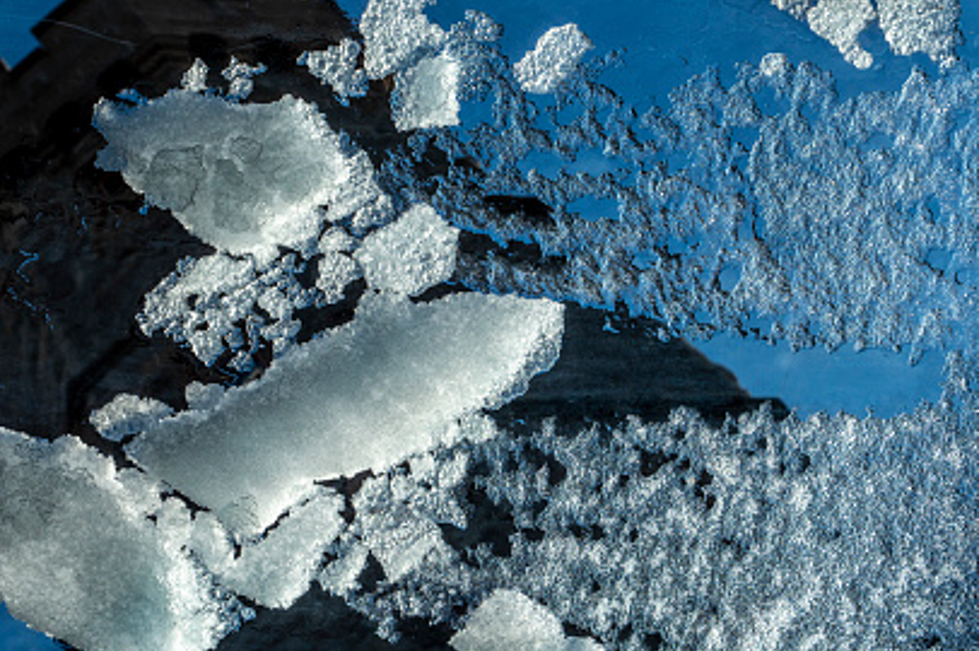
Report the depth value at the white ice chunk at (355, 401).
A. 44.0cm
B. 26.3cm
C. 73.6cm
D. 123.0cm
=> A
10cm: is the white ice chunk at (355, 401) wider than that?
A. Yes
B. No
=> B
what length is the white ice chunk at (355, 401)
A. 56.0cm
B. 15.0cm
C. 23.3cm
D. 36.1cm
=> B
